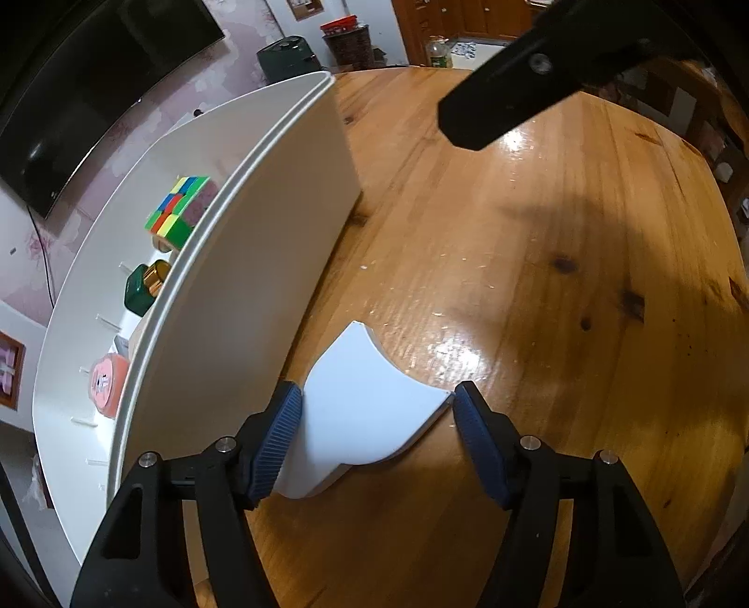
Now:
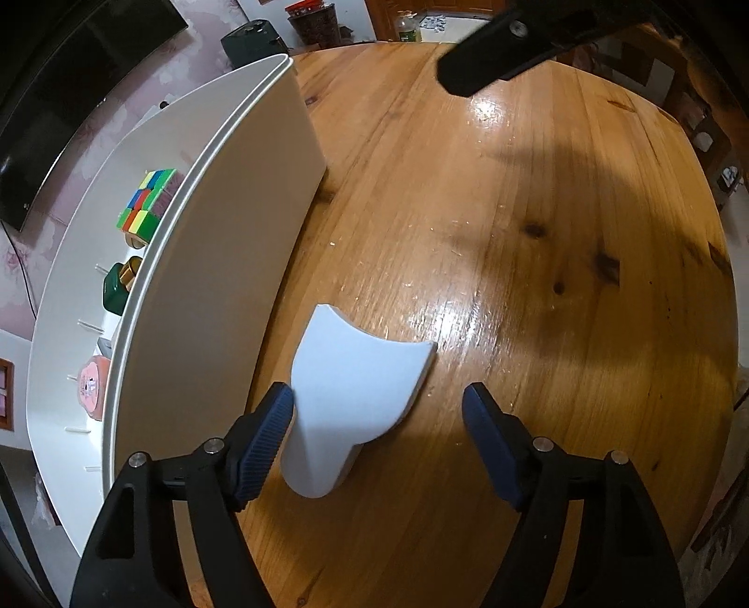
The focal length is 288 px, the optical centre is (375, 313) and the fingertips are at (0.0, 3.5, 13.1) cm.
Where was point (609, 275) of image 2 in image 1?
[635, 311]
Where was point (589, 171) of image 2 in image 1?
[617, 206]
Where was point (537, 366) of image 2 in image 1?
[560, 402]
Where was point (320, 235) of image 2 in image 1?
[352, 256]
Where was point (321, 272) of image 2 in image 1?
[351, 294]
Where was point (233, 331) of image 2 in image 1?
[260, 344]
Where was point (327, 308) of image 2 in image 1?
[360, 326]
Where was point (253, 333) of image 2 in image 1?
[278, 349]
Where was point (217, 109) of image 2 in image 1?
[253, 122]
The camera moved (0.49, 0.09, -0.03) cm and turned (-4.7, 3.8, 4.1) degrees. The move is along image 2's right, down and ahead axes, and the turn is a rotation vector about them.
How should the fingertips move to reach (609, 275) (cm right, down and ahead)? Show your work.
Match in image 1: (635, 311)
Lens distortion: too large to triangulate
Estimated depth ≈ 11.4 cm
Right of the camera ≈ 12.4 cm
Down from the camera ≈ -2.0 cm
From the fingertips = (right, down, depth) - fingertips = (12.4, -2.0, 11.4) - (0.0, 3.5, 13.1) = (12.4, -5.5, -1.7) cm
Would the fingertips close on that exact spot? no
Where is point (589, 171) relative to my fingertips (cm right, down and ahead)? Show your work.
Match in image 1: (617, 206)
Lens distortion: too large to triangulate
Estimated depth ≈ 13.2 cm
Right of the camera ≈ 13.9 cm
Down from the camera ≈ -9.3 cm
From the fingertips = (right, down, depth) - fingertips = (13.9, -9.3, 13.2) - (0.0, 3.5, 13.1) = (13.9, -12.8, 0.1) cm
Would the fingertips close on that exact spot? no
